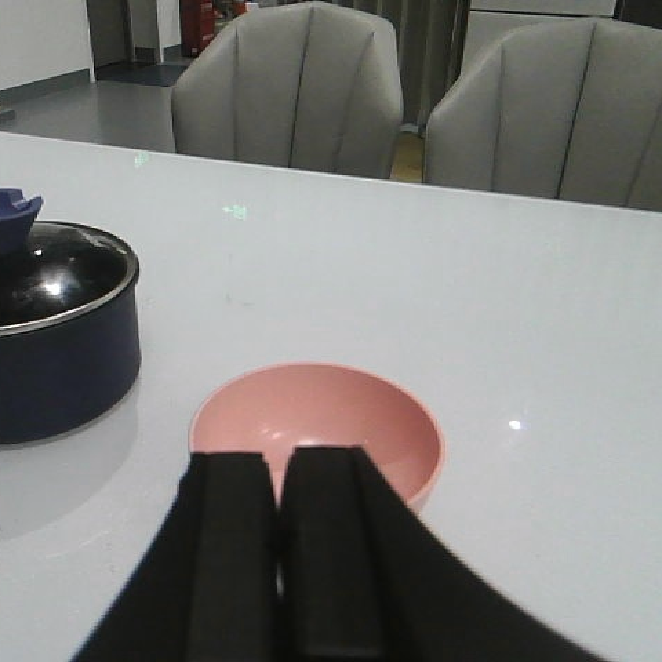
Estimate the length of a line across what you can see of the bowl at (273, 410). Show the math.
Real size ≈ 13.1 cm
Opposite edges: (195, 419), (443, 443)
Size in the image = √((443 - 195)² + (443 - 419)²) = 249 px
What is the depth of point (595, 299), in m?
0.62
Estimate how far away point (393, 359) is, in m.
0.53
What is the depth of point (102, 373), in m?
0.45
